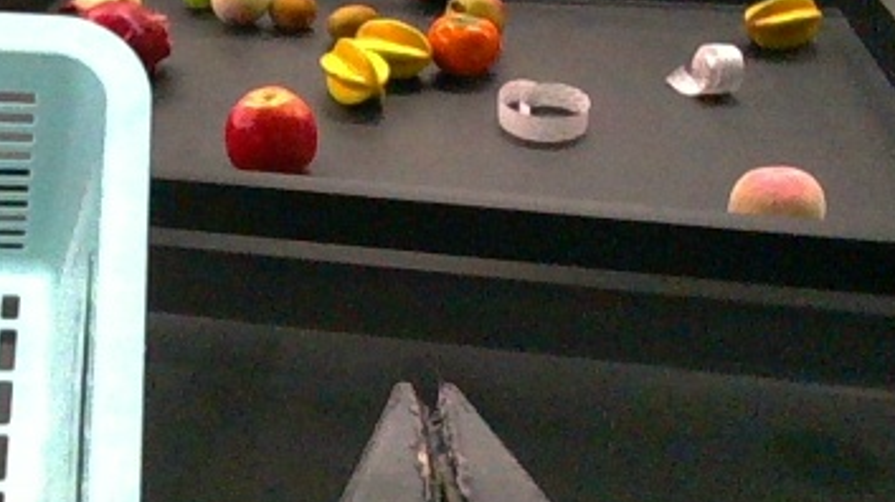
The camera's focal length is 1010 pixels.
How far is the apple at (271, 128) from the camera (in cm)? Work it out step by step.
Actual span ~ 8.8 cm
Edges: (226, 128), (315, 128)
Span in pixels = 315 - 226 = 89 px
Depth = focal length * actual span / span in pixels = 1010 * 8.8 / 89 = 99.9 cm
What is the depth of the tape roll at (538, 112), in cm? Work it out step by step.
Actual span ~ 9.7 cm
Edges: (496, 107), (587, 118)
Span in pixels = sqrt((587 - 496)**2 + (118 - 107)**2) = 92 px
Depth = focal length * actual span / span in pixels = 1010 * 9.7 / 92 = 106.5 cm
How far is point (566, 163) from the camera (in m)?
1.033
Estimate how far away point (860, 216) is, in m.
0.937
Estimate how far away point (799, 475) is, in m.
0.669
